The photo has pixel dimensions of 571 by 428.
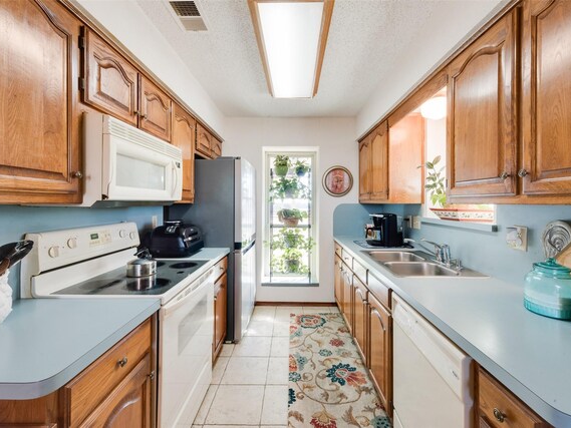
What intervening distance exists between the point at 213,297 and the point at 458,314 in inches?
61.9

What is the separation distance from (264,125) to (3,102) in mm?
2697

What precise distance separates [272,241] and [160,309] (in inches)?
96.7

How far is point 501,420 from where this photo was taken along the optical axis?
2.33ft

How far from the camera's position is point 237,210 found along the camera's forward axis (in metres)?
2.45

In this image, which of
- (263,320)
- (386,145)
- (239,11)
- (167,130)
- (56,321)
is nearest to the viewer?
(56,321)

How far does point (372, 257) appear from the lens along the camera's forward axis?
7.44ft

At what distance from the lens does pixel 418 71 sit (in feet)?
5.59

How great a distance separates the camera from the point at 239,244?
2.47 meters

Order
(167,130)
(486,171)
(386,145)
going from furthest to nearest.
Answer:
(386,145) → (167,130) → (486,171)

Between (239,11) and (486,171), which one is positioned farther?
(239,11)

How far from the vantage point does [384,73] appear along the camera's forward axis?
223 centimetres

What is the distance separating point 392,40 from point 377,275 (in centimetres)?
158

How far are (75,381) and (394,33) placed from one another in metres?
2.31

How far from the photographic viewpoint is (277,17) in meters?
1.41

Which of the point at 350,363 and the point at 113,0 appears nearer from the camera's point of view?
the point at 113,0

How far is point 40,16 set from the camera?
0.99 metres

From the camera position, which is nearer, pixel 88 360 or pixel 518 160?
pixel 88 360

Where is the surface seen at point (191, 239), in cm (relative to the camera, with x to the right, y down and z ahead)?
(-77, 21, 218)

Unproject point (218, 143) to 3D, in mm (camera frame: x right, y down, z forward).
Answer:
(-825, -863, 3262)

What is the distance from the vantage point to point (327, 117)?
334 cm

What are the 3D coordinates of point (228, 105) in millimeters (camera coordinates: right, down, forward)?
(-644, -1223, 2994)

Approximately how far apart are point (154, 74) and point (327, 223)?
2.39m
